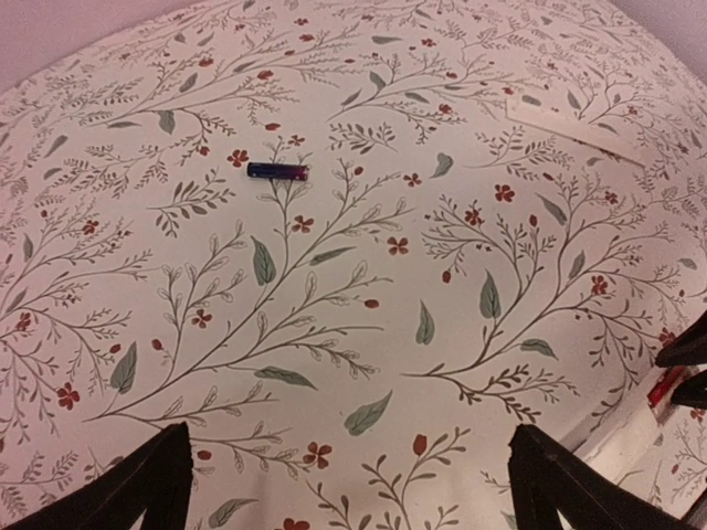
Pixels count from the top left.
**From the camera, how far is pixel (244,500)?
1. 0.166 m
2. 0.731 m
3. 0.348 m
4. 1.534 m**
1

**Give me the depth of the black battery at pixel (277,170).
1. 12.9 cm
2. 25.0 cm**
2

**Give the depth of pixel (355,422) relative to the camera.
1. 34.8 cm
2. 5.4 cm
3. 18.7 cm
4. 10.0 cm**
3

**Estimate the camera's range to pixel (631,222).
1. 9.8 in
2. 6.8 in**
1

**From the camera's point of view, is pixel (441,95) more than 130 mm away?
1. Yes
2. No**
1

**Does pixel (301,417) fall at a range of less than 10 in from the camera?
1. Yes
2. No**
1

